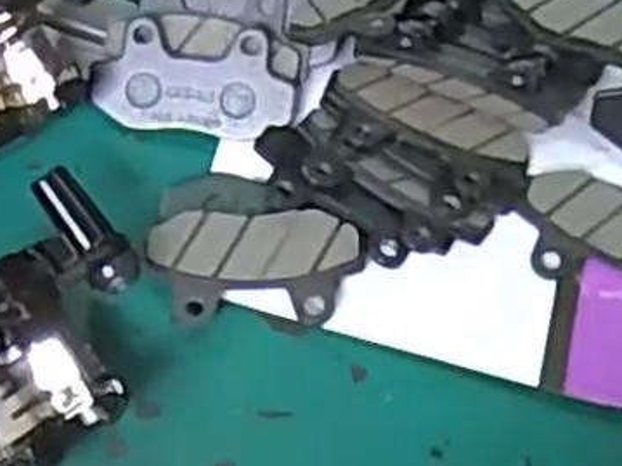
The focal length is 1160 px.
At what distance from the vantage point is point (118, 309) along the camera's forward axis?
38.7cm

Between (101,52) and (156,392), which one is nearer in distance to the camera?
(156,392)

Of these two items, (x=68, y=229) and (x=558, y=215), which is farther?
(x=558, y=215)

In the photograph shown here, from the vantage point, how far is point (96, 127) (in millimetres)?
419

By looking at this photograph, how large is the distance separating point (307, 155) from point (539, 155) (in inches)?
3.41

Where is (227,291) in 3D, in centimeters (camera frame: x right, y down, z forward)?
(-2.8, 2.0, 39.0)

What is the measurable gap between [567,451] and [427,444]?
45 mm

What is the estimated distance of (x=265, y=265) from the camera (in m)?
0.39

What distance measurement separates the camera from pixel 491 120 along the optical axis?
1.370 ft

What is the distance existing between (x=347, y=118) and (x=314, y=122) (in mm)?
15

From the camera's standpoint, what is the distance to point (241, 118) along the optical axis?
0.41 meters

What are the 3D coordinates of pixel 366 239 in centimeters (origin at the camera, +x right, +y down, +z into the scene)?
(1.8, 0.2, 39.4)

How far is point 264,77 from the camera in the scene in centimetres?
41.5

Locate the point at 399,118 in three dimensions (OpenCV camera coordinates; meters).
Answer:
(0.030, -0.040, 0.405)

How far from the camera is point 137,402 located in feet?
1.24

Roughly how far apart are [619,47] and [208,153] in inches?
5.79

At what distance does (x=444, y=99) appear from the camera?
41.7cm

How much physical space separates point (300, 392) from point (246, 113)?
102mm

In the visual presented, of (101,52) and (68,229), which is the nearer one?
(68,229)

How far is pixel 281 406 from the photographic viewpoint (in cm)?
38.0

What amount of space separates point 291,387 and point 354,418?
0.02 meters
